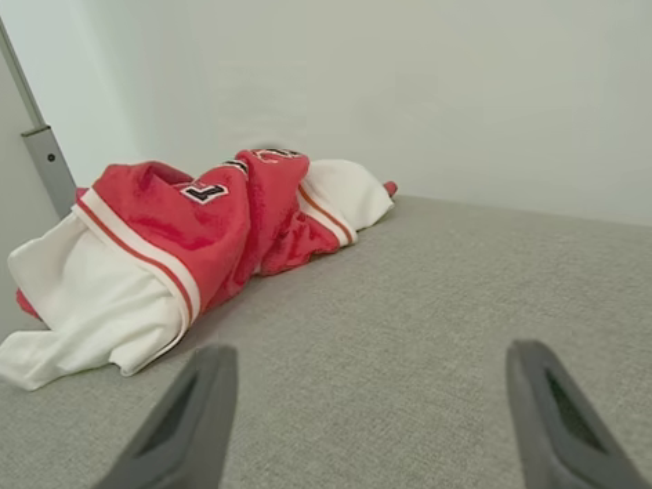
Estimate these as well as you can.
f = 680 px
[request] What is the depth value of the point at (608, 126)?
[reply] 57.0 cm
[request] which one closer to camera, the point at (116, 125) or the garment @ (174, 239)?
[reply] The garment @ (174, 239)
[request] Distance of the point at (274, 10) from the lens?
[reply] 81.5 cm
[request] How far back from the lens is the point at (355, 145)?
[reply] 80.5 cm
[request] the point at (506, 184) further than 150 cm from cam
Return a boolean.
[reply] False
